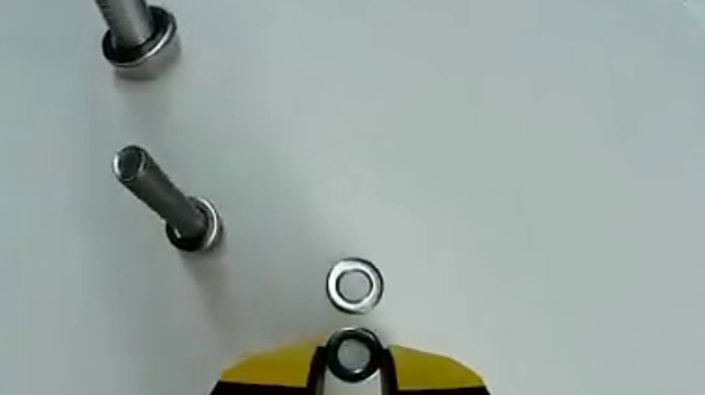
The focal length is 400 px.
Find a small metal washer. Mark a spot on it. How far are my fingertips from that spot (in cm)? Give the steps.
Where the fingertips would meet: at (366, 339), depth ~ 12.8 cm
Small metal washer: at (349, 267), depth ~ 13.4 cm
Ahead = object depth - fingertip depth = 13.4 - 12.8 = 0.6 cm
Right of the fingertips ~ -0.6 cm
Down from the fingertips ~ -2.5 cm
Straight-line distance = sqrt(ahead**2 + right**2 + down**2) = sqrt(0.6**2 + (-0.6)**2 + (-2.5)**2) = 2.6 cm
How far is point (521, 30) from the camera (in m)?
0.18
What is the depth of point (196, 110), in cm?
15.7
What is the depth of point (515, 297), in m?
0.13
